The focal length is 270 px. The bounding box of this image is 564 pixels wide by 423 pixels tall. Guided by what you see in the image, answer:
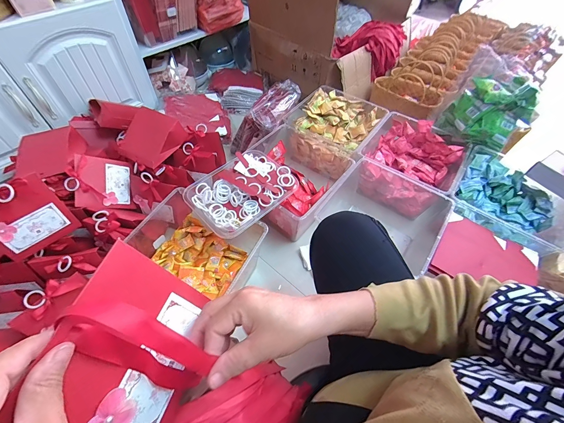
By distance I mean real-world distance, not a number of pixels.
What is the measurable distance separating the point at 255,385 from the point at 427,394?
0.22 metres

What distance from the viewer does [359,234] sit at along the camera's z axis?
0.45 meters

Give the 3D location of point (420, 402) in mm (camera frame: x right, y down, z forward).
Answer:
(115, 159, 222)

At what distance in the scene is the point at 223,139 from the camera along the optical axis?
1.14 meters

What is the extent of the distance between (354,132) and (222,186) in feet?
1.98

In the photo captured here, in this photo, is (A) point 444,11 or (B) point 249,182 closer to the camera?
(B) point 249,182

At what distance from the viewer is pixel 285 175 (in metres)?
0.72

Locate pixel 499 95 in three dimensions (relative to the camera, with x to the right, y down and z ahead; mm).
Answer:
(669, -356, 820)

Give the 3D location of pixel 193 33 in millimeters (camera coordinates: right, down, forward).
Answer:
(-388, -774, 1165)

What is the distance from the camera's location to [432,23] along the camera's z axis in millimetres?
1624

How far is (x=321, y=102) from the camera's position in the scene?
1023 mm

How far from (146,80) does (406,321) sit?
1.22 m

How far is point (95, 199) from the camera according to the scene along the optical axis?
0.77 metres

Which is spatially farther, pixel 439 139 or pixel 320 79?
pixel 320 79

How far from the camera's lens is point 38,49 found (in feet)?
2.58

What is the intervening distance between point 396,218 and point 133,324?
3.074 ft

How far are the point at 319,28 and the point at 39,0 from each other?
87.4 cm

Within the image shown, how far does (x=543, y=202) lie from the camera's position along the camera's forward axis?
82.7 cm

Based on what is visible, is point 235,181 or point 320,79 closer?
point 235,181

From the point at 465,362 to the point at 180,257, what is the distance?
708mm

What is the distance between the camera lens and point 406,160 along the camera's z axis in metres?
1.00

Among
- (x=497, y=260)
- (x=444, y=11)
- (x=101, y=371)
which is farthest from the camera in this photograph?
(x=444, y=11)

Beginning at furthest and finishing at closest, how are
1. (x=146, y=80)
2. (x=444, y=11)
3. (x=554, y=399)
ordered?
1. (x=444, y=11)
2. (x=146, y=80)
3. (x=554, y=399)
